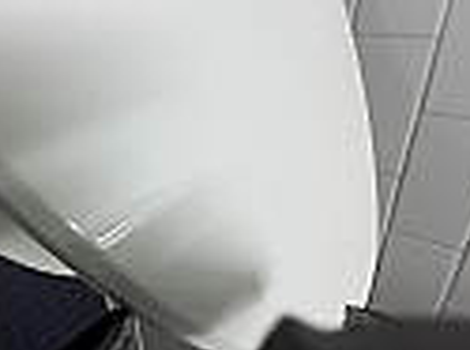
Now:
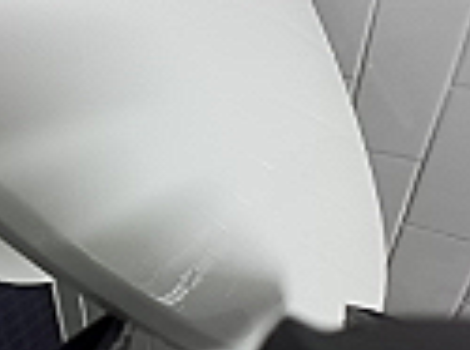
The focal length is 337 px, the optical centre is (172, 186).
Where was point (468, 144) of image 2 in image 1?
out of view
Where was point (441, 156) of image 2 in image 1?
out of view
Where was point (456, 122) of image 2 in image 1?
out of view
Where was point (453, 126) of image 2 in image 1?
out of view
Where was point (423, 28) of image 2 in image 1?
out of view
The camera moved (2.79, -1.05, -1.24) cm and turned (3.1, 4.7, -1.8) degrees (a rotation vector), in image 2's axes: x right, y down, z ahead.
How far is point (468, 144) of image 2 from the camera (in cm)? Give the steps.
Same point in image 1: out of view, so can't triangulate
Depth: about 37.4 cm
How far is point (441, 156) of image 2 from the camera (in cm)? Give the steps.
Same point in image 1: out of view, so can't triangulate
Depth: about 39.1 cm
